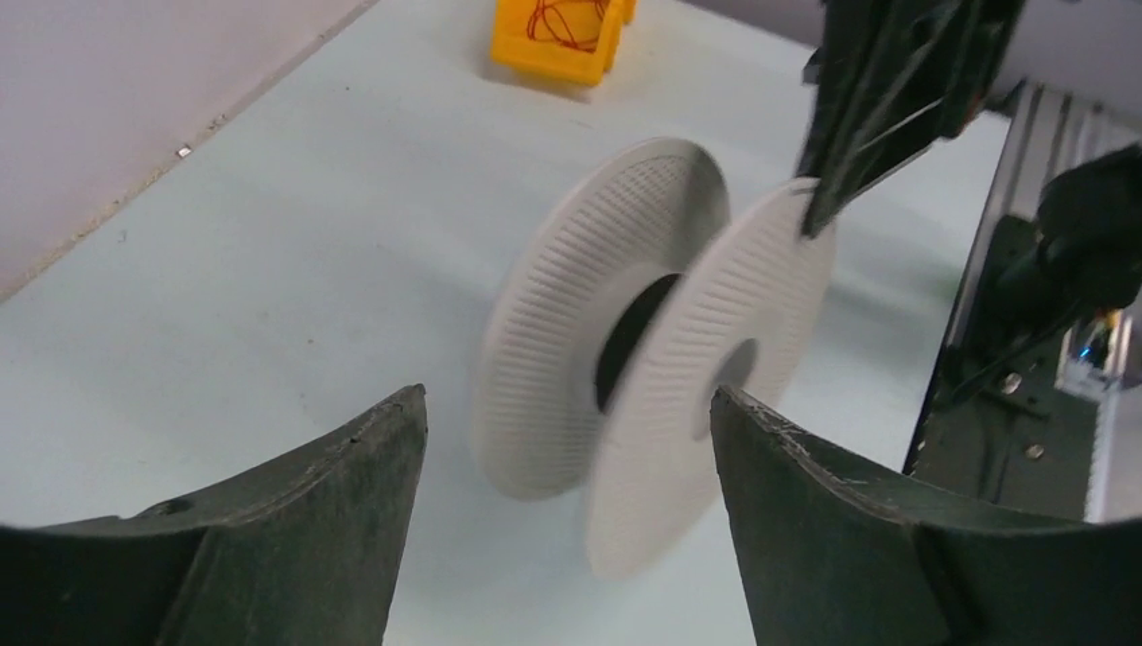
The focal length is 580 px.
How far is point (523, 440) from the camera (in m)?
0.270
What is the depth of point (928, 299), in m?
0.509
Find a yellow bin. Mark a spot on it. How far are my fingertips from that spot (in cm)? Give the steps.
Where the fingertips would meet: pixel (568, 398), depth ≈ 14.9 cm
Yellow bin: pixel (529, 50), depth ≈ 59.8 cm
Forward = object depth - fingertip depth = 59.8 - 14.9 = 44.9 cm
Right of the fingertips ≈ -4.5 cm
Down from the fingertips ≈ -30.2 cm
Straight-line distance = sqrt(forward^2 + right^2 + down^2) = sqrt(44.9^2 + (-4.5)^2 + (-30.2)^2) = 54.3 cm
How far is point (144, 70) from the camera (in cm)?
52.7
